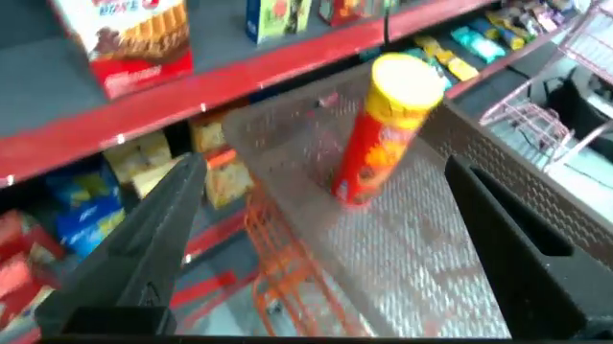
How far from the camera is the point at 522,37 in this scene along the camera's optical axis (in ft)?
4.066

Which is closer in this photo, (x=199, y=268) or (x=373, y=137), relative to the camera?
(x=373, y=137)

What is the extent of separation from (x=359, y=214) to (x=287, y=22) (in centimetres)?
27.8

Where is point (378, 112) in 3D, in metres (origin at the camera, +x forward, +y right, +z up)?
(0.311, 0.071, 0.059)

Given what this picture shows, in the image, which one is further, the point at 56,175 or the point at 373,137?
the point at 56,175

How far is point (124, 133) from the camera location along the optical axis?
1.128 ft

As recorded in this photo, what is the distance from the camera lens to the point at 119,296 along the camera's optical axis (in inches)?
2.59

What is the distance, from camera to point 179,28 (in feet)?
1.032

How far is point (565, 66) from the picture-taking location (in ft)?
5.580

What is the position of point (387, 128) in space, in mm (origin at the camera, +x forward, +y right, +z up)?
(319, 81, 44)

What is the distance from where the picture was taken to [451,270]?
421 mm

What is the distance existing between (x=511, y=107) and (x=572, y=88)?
1.060ft

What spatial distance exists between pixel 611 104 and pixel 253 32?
1.874 metres

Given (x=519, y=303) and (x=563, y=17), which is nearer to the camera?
(x=519, y=303)

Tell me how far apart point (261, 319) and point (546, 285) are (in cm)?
104.7

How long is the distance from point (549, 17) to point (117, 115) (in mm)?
1708

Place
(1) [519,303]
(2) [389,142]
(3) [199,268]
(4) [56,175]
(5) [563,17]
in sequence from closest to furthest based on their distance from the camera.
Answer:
(1) [519,303]
(2) [389,142]
(4) [56,175]
(3) [199,268]
(5) [563,17]

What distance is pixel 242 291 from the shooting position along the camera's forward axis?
3.422ft

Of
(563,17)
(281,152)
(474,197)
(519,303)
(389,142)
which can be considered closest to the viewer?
(519,303)

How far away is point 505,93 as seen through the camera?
60.26 inches

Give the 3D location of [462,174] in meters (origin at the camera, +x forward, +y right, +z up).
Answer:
(0.112, 0.056, -0.001)

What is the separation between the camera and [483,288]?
41.3cm

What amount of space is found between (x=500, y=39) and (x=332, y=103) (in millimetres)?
1100
